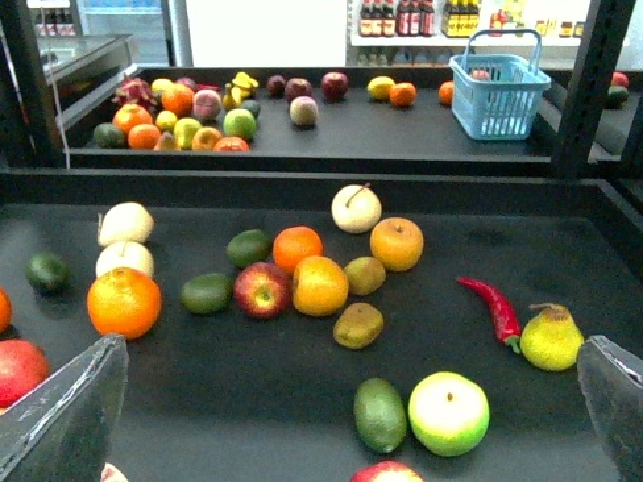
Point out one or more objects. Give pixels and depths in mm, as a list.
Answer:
- pear [552,339]: 652 mm
- red chilli [490,304]: 769 mm
- avocado [380,414]: 564 mm

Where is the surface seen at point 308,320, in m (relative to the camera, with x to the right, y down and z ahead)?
(-0.018, 0.115, 0.757)

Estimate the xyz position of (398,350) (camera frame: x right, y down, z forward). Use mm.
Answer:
(102, 146, 702)

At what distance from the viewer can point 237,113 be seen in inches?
53.45

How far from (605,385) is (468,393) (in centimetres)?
50.1

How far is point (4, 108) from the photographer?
0.966 meters

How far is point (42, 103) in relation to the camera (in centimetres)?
99.8

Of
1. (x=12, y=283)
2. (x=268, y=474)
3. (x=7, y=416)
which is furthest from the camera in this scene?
(x=12, y=283)

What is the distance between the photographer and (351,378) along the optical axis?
0.662 meters

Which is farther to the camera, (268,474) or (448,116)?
(448,116)

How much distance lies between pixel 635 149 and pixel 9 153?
4.073 ft

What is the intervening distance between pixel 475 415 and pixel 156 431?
1.162 feet

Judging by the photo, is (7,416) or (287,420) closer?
(7,416)

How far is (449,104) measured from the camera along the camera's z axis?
1.621 m

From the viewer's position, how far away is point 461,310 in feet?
2.543

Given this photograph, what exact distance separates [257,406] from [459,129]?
105.2cm

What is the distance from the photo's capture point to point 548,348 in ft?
2.140

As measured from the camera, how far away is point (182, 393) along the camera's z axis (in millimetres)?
644
